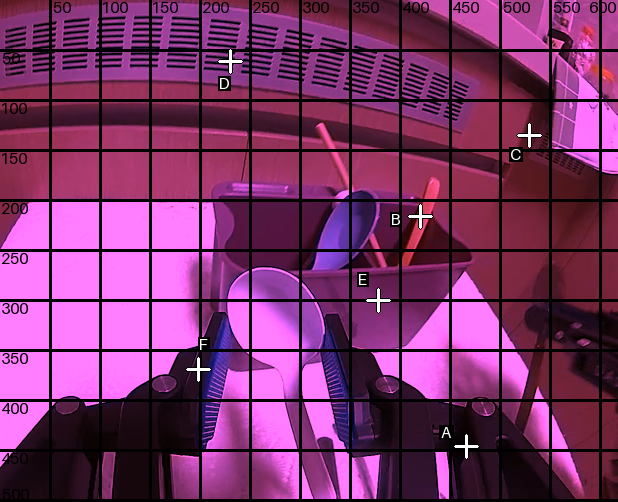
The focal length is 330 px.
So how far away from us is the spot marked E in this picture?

9 inches.

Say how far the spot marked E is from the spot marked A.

6 inches.

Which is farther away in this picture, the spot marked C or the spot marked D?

The spot marked C.

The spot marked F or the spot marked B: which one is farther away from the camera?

The spot marked B.

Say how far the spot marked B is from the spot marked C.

15 inches.

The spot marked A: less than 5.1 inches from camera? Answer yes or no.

Yes.

